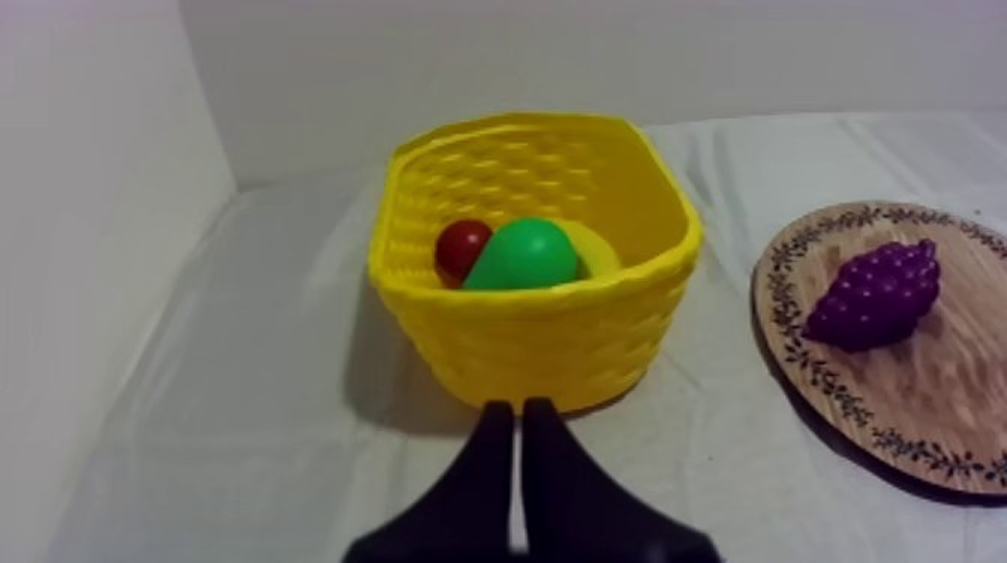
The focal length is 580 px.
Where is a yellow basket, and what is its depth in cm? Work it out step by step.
Location: (448, 337)
Edges: (369, 250), (692, 270)
Span in the image = sqrt((692 - 369)^2 + (270 - 250)^2) = 324 px
Physical span ≈ 18.4 cm
Depth = focal length * physical span / span in the image = 580 * 18.4 / 324 = 32.9 cm
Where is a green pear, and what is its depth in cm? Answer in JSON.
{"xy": [525, 255], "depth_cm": 36.6}
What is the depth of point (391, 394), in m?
0.38
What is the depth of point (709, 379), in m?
0.35
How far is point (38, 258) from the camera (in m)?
0.35
